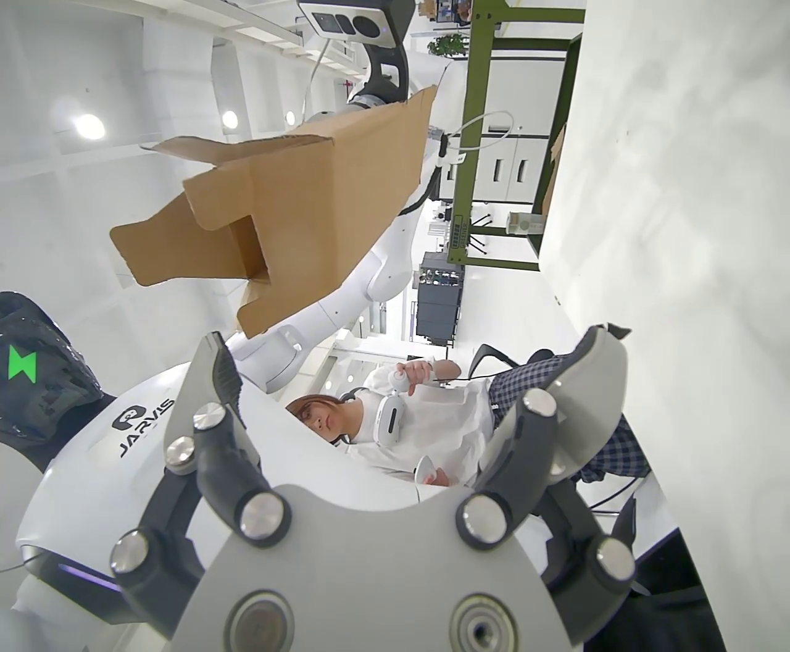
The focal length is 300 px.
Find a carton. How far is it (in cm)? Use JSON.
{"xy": [286, 213], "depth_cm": 13.2}
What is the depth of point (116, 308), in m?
3.459
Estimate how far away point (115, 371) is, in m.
3.588
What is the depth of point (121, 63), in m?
2.874
